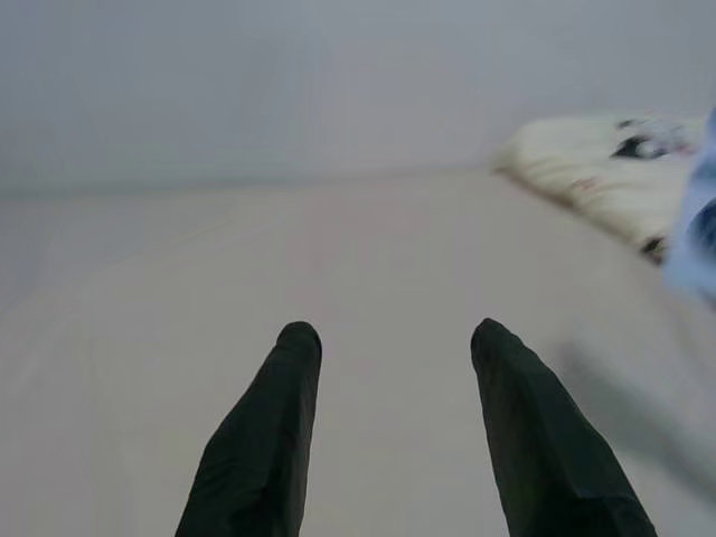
> Could you estimate how far the spot at [57, 434] is from the camera? [cm] No need to be exact. Leave out the unit.
32
> Compute the norm of the vector from the spot at [530, 115] to the spot at [583, 349]. [cm] No need to be exact. Leave out the unit.
59
> Who's closer to the camera, the spot at [530, 115] or the spot at [689, 411]?
spot at [689, 411]
> distance camera the spot at [269, 112]
[cm] No need to be exact. Leave out the unit.
79
> Tell me how far into the scene the spot at [693, 351] sits, measured from the camera. [cm] No need to be exact. Leave out the unit.
36
> What's the distance to the spot at [583, 349] from the camera position? [cm] No need to be exact. Leave out the unit.
37
